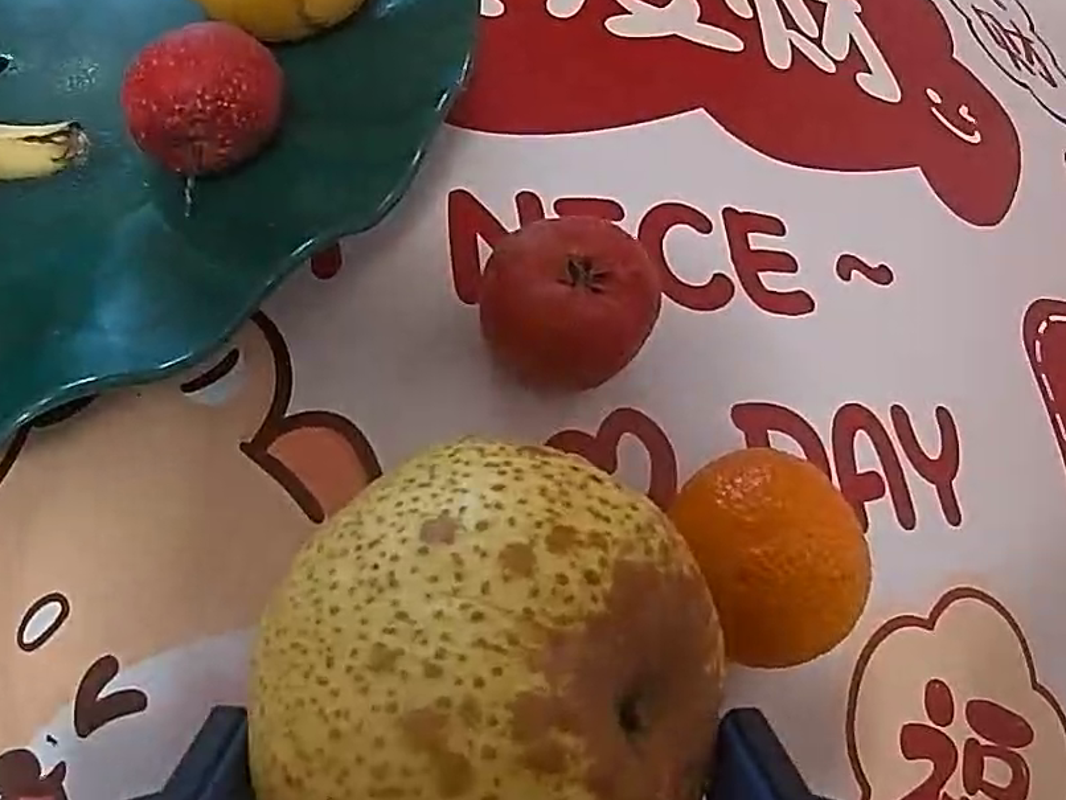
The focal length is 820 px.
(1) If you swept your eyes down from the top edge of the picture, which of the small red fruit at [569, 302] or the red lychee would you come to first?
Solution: The red lychee.
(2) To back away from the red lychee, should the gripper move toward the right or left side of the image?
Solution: Right.
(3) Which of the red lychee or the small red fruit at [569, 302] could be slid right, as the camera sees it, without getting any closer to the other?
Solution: The small red fruit.
